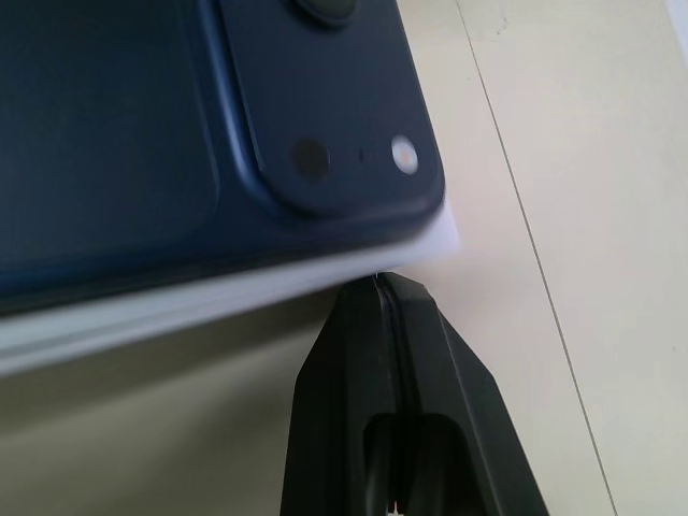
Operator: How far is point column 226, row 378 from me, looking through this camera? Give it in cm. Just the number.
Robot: 8.3
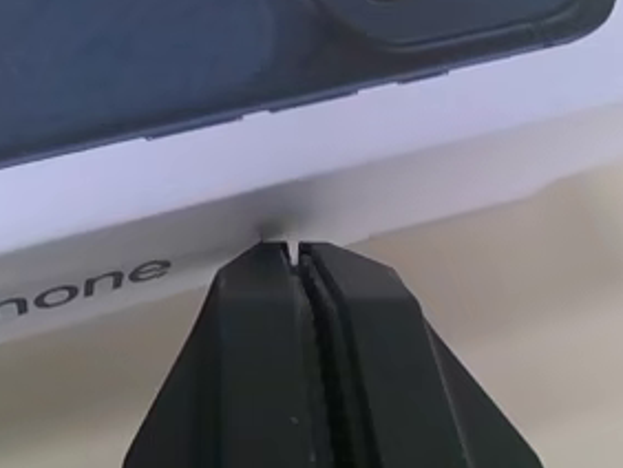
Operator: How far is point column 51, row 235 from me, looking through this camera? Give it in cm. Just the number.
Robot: 8.2
